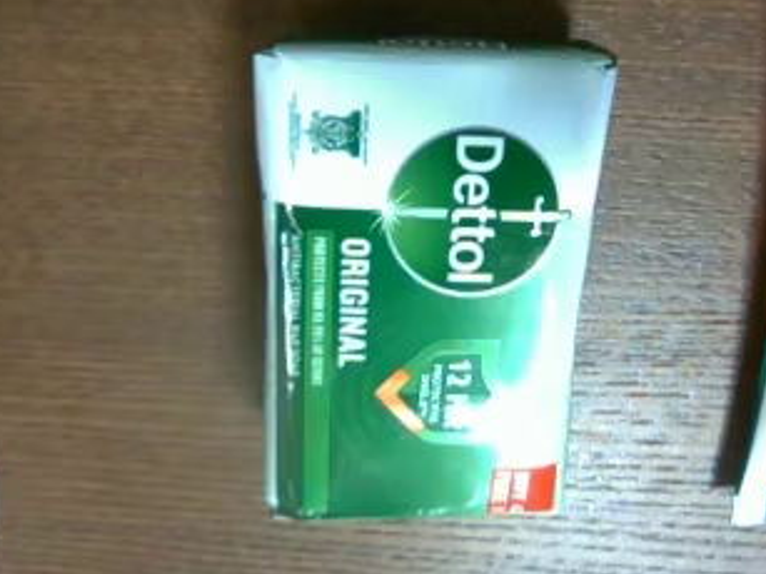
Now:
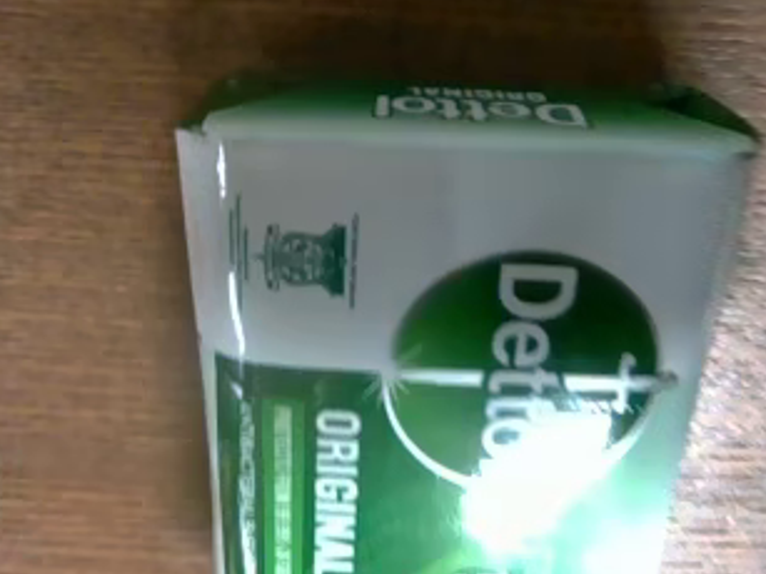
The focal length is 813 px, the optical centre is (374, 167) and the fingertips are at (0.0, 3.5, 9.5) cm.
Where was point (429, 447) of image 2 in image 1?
[415, 264]
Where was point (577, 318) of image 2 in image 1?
[505, 171]
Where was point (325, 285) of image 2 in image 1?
[348, 150]
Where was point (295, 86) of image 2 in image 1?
[326, 33]
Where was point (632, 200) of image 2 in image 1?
[536, 94]
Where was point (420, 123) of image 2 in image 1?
[405, 47]
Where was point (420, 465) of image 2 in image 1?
[409, 277]
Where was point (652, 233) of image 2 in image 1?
[549, 114]
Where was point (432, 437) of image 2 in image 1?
[417, 256]
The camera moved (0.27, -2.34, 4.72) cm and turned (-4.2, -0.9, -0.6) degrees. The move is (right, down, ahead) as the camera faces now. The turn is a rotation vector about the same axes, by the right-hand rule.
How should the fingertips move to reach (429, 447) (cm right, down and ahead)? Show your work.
In image 1: (415, 264)
Lens distortion: small
Without the rotation = (415, 264) rotated by (4.2, 0.9, 0.6) degrees = (427, 205)
Parallax in y = 205 - 447 = -242 px
Pixels from centre = 205 - 167 = 38 px
Depth = (focal length × move down - pixels from centre × move ahead) / parallax = (813 × (-2.34) - 38 × 4.72) / (-242) = (-1902.42 - 179.36) / (-242) = -2081.78 / (-242) = 8.6 cm
Right of the camera = (x - centre x) × depth / focal length = (429 - 374) × 8.6 / 813 = 0.6 cm
Down from the camera = (y - centre y) × depth / focal length = (447 - 167) × 8.6 / 813 = 3.0 cm
From the fingertips = (right, down, depth) - fingertips = (0.6, 3.0, 8.6) - (0.0, 3.5, 9.5) = (0.6, -0.5, -0.9) cm
Is that point where the fingertips would close? yes
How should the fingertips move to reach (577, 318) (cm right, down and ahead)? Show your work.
In image 1: (505, 171)
Lens distortion: small
Without the rotation = (505, 171) rotated by (4.2, 0.9, 0.6) degrees = (519, 113)
Parallax in y = 113 - 318 = -205 px
Pixels from centre = 113 - 167 = -54 px
Depth = (focal length × move down - pixels from centre × move ahead) / parallax = (813 × (-2.34) - (-54) × 4.72) / (-205) = (-1902.42 - (-254.88)) / (-205) = -1647.54 / (-205) = 8.0 cm
Right of the camera = (x - centre x) × depth / focal length = (577 - 374) × 8.0 / 813 = 2.0 cm
Down from the camera = (y - centre y) × depth / focal length = (318 - 167) × 8.0 / 813 = 1.5 cm
From the fingertips = (right, down, depth) - fingertips = (2.0, 1.5, 8.0) - (0.0, 3.5, 9.5) = (2.0, -2.0, -1.5) cm
Is that point where the fingertips would close? no
